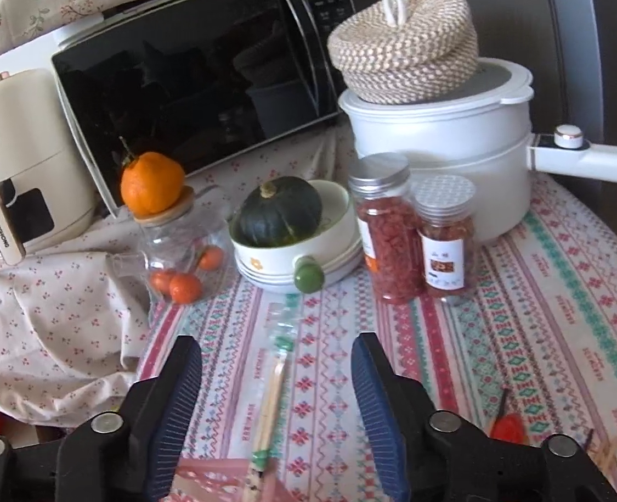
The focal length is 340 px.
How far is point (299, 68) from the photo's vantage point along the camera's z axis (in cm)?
57.6

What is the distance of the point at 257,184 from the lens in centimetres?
64.6

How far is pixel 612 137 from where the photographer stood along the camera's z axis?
467 mm

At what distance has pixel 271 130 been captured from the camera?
0.601 meters

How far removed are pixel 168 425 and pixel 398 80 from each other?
36.2 centimetres

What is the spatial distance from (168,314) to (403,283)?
0.301 metres

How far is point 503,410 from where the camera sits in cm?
28.4

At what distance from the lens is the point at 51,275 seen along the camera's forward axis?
537 millimetres

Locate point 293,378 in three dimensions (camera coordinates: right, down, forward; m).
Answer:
(-0.014, 0.122, 0.375)

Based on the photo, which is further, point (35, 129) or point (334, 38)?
point (35, 129)

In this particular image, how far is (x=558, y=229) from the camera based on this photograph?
437mm

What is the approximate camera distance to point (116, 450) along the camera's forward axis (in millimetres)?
68

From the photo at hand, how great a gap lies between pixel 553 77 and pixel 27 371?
96.1 centimetres

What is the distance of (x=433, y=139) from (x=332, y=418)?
0.278m

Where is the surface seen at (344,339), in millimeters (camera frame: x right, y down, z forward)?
(37, 89, 403)

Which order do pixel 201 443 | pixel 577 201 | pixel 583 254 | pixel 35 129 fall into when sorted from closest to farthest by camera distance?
1. pixel 201 443
2. pixel 583 254
3. pixel 577 201
4. pixel 35 129

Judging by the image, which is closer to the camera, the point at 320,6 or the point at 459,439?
the point at 459,439
